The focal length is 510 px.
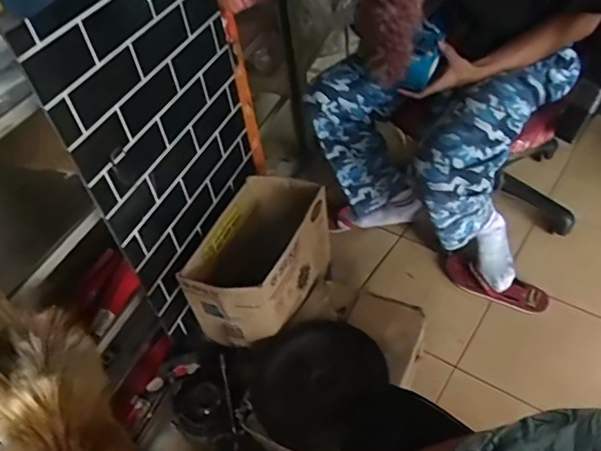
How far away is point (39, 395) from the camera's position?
2.046 ft

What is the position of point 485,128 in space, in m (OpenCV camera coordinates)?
(0.378, -0.198, 1.022)

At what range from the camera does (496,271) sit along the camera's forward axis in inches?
53.27

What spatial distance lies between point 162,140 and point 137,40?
0.603 feet

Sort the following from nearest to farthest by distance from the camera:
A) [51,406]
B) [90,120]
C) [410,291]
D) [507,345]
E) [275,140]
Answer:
[51,406], [90,120], [507,345], [410,291], [275,140]

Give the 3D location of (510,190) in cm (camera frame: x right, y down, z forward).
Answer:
(60.1, -10.0, 143.5)

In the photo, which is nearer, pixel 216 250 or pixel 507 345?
pixel 216 250

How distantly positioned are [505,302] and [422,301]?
211 mm

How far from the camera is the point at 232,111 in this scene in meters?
1.206

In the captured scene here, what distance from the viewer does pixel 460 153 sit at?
3.244 ft

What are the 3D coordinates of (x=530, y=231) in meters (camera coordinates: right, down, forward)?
(0.696, 0.018, 1.512)

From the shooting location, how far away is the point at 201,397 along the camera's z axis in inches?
41.59

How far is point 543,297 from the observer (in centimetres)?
125.4

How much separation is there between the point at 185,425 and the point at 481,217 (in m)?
0.790

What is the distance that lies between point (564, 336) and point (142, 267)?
3.266ft

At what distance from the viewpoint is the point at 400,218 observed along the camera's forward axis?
150.9cm

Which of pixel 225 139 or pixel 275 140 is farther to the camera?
pixel 275 140

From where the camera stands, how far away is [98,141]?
804mm

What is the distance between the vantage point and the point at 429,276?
1409mm

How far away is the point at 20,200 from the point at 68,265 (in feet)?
0.634

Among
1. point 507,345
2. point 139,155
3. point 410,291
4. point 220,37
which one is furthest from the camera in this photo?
point 410,291

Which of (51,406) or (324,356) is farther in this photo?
(324,356)

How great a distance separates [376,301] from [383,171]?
0.383 meters
